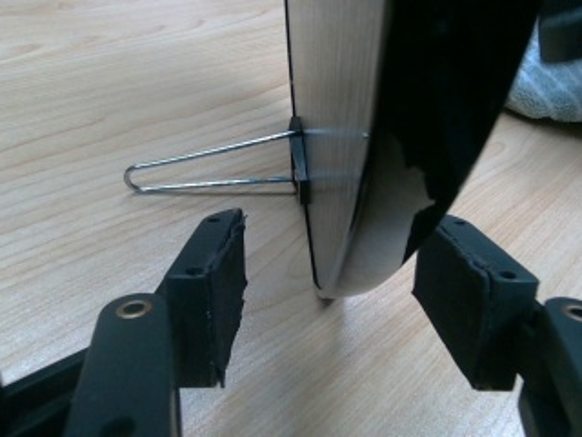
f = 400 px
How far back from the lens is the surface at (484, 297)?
0.070 metres
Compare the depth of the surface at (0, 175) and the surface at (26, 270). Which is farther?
the surface at (0, 175)
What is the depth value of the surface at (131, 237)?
0.148 metres
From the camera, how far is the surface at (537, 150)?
0.241 metres
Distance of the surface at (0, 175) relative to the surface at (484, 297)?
0.181 metres
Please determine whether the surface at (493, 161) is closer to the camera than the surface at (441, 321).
nope
